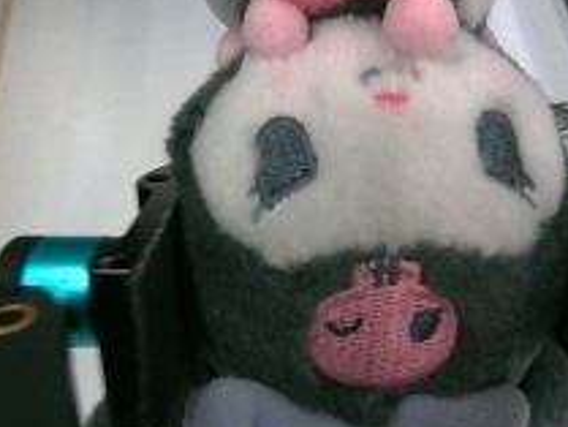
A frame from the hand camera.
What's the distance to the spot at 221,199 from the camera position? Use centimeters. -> approx. 6.3 centimeters
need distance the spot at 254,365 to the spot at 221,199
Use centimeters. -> approx. 1.9 centimeters
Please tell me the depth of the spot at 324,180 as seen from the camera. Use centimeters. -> approx. 6.0 centimeters
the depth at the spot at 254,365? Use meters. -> approx. 0.067 meters
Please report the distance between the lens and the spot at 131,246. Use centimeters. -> approx. 7.0 centimeters
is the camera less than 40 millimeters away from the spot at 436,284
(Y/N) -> N
